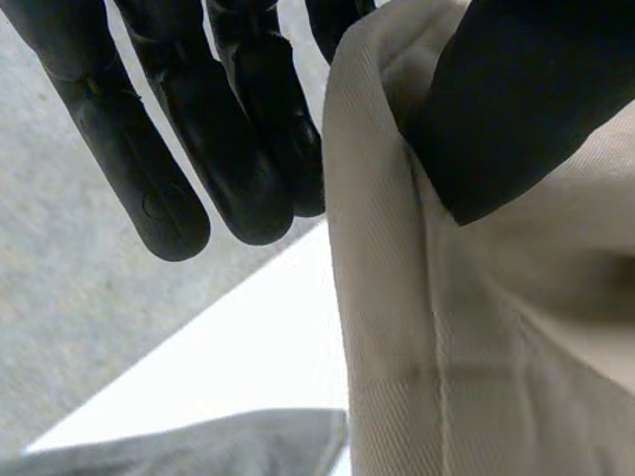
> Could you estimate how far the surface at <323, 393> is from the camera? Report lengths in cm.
38.0cm
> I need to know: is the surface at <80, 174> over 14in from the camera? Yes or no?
yes
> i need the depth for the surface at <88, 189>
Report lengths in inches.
25.5in
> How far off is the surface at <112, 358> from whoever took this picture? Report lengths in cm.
67.2cm
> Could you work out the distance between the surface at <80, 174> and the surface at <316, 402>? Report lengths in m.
0.430m
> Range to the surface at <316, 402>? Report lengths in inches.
14.7in
